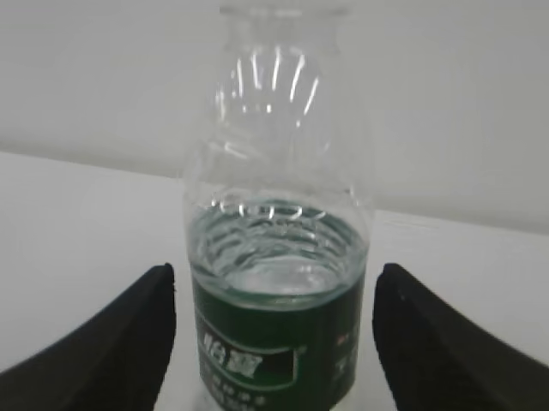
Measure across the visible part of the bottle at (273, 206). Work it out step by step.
Physical size ≈ 14.8 cm
Endpoints: (184, 206), (371, 206)
Size in the image = 371 − 184 = 187 px
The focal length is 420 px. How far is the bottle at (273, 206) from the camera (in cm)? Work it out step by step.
Depth = focal length × physical size / size in the image = 420 × 14.8 / 187 = 33.2 cm
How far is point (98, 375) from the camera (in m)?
0.072
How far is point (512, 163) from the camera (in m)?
0.312
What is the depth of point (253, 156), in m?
0.357
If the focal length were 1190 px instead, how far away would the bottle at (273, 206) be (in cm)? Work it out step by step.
Depth = focal length × physical size / size in the image = 1190 × 14.8 / 187 = 94.2 cm
